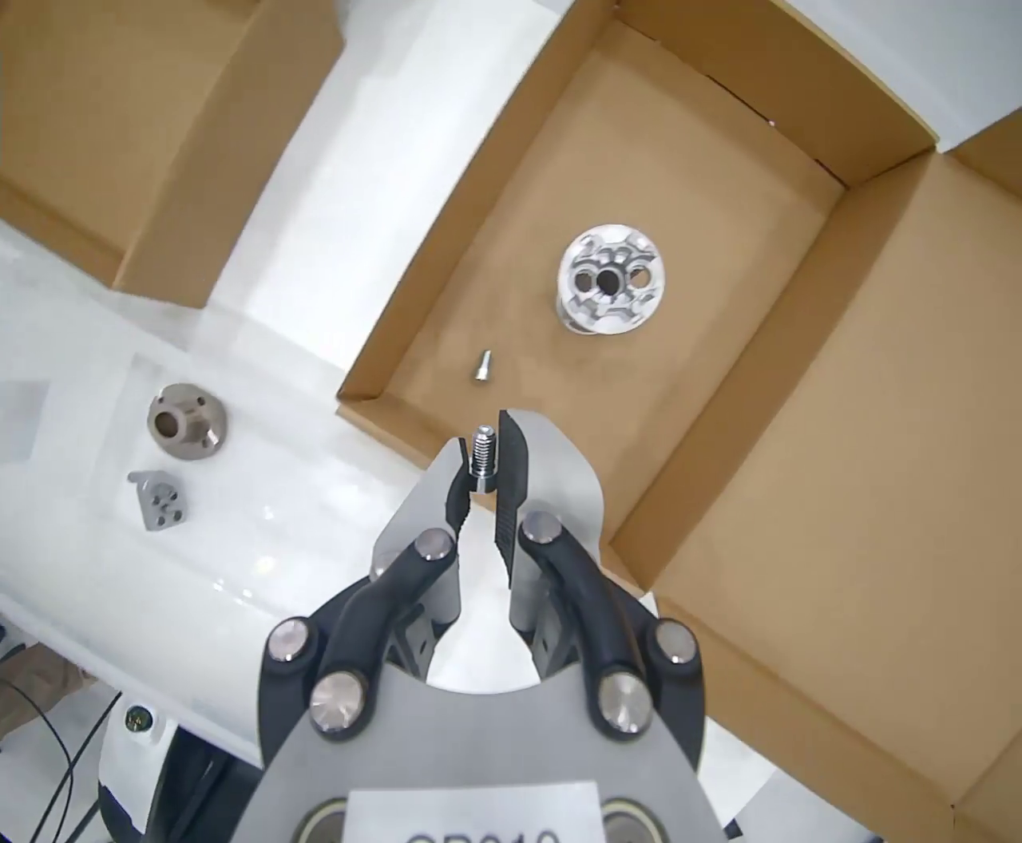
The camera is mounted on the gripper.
Swiping on a touchscreen showing this image from the round finned metal hub straight over to the round flanged collar, would the swipe go right or left?
Left.
Cutting a taut straight cable from the camera to each object, which object, the round finned metal hub or the small threaded bolt near (481, 460), gets the shorter cable?
The small threaded bolt.
With col = int(2 * x / width), which index would the round flanged collar get, column 0 or column 1?
Column 0.
